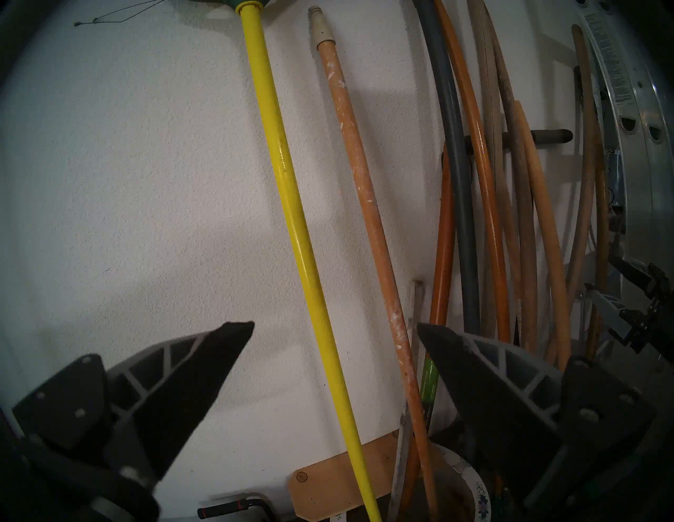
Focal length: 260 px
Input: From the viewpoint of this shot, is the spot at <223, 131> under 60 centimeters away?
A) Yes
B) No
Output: A
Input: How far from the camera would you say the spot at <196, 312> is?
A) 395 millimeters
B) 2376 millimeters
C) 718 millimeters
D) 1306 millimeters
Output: A
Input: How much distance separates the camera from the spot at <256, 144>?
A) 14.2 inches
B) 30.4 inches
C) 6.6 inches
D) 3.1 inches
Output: A
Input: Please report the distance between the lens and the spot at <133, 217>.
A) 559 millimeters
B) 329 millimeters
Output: B
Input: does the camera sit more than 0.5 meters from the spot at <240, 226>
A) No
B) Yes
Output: A
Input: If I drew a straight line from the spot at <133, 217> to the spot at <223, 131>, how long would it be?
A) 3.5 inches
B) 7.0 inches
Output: B
